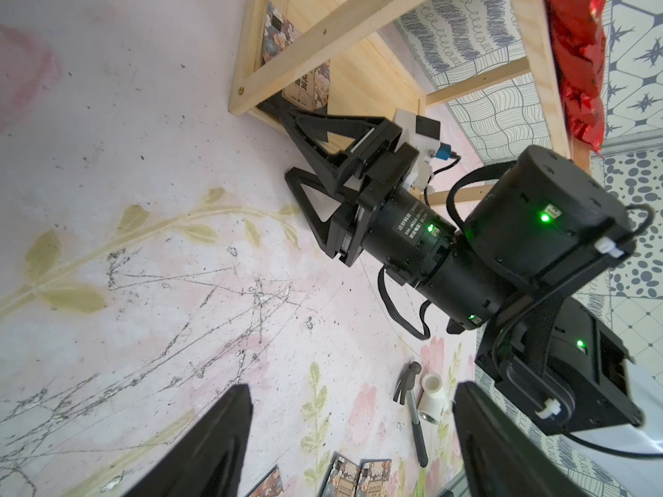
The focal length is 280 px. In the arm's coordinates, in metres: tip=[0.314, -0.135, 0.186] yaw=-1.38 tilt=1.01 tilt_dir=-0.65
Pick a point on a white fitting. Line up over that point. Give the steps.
White fitting: pixel (431, 394)
Where the gripper would land: (176, 337)
Gap right in the picture ≈ 0.370 m
Gap up in the picture ≈ -0.136 m
Picture right, in the arm's axes = (cos(yaw), sin(yaw)) = (cos(-1.38), sin(-1.38)) = (0.190, -0.982)
Picture up, in the arm's axes = (-sin(yaw), cos(yaw)) = (0.982, 0.190)
Move = gap right × picture right + gap up × picture up = 0.370 × (0.190, -0.982) + (-0.136) × (0.982, 0.190) = (-0.063, -0.389) m
Target = tip + move = (0.314, -0.135) + (-0.063, -0.389) = (0.251, -0.524) m
Length of the move = √((-0.063)² + (-0.389)²) = 0.394 m
Lined up before moving (within 0.02 m)? 0.394 ≥ 0.02, so no
